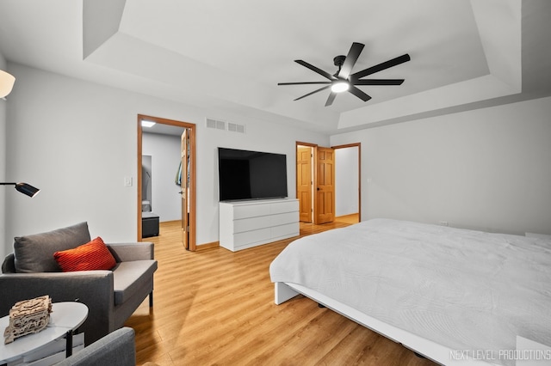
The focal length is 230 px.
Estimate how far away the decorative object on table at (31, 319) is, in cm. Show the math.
Edges: (48, 295), (5, 344)
Physical span ≈ 29.3 cm
Span in pixels = √((48 - 5)² + (344 - 295)²) = 65 px
Distance = focal length × physical span / span in pixels = 230 × 29.3 / 65 = 103.7 cm
